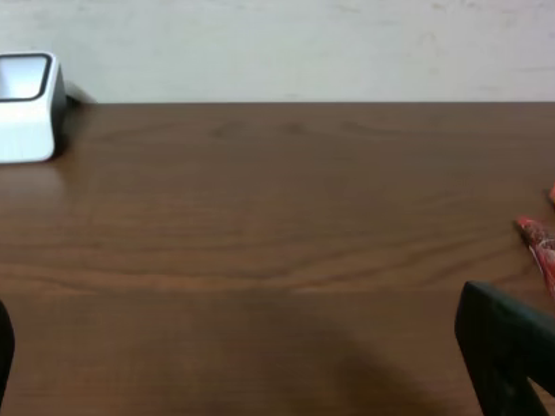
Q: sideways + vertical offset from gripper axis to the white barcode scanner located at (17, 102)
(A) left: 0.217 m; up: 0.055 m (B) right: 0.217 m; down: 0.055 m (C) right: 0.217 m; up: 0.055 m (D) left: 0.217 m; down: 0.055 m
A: D
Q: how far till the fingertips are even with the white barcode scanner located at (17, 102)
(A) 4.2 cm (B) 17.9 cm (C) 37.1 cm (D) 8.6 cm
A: C
